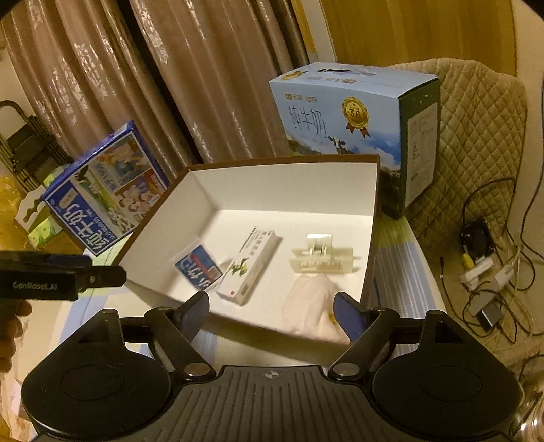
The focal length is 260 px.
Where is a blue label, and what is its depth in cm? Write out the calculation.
Pixel: (199, 264)
Edges: (186, 278), (212, 259)
Size in pixels = √((212 − 186)² + (278 − 259)²) = 32 px
Physical size ≈ 4.8 cm
Distance = focal length × physical size / size in pixels = 260 × 4.8 / 32 = 39.0 cm
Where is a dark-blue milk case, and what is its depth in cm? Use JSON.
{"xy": [105, 190], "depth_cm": 48.9}
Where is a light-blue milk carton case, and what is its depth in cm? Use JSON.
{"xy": [339, 112], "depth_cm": 32.7}
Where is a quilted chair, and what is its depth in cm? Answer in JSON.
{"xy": [475, 136], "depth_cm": 41.3}
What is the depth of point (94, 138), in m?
1.351
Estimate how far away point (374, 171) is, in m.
0.319
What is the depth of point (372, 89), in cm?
25.8
